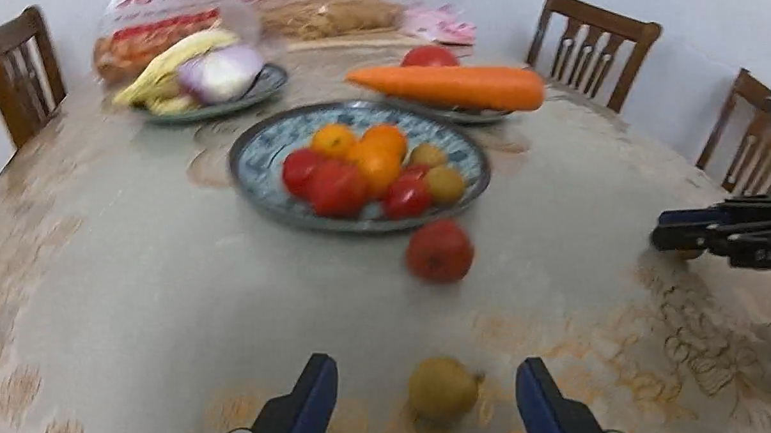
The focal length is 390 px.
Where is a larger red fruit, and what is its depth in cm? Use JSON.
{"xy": [441, 251], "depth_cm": 17.7}
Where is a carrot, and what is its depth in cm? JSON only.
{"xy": [509, 90], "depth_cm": 33.0}
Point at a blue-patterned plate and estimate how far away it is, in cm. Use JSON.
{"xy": [260, 150], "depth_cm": 25.3}
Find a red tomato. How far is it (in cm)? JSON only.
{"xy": [424, 55], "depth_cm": 36.3}
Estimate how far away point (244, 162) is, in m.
0.23
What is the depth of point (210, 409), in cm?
12.7
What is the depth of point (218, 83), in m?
0.29
